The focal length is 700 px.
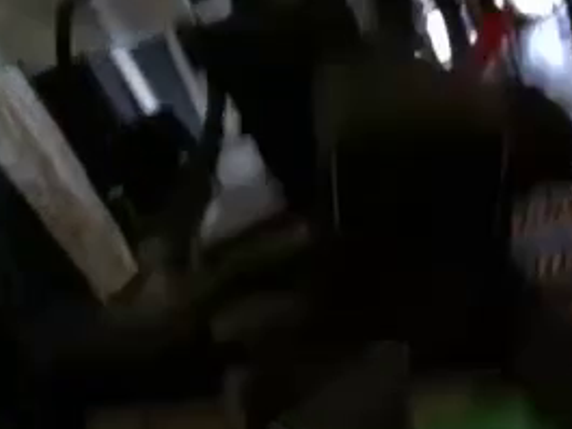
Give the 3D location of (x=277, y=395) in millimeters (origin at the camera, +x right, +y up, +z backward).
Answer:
(-2, -41, -163)

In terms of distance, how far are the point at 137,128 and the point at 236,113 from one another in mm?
4581

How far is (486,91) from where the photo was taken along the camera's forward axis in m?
0.165

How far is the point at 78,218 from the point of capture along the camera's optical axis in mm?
4521

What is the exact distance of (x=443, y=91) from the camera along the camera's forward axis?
16.5 cm

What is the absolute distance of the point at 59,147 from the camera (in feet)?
15.389

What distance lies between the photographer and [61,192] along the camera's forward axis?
4533mm

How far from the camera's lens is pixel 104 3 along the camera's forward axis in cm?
488.3

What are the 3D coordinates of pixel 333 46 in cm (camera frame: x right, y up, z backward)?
(1.6, 5.2, -22.4)

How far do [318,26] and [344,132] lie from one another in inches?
2.66

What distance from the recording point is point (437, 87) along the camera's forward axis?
0.166 m

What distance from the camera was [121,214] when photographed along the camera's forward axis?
15.038 feet

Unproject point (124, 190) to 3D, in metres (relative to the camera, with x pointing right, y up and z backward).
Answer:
(-0.939, 0.135, -4.541)

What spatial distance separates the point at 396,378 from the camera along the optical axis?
0.296 feet
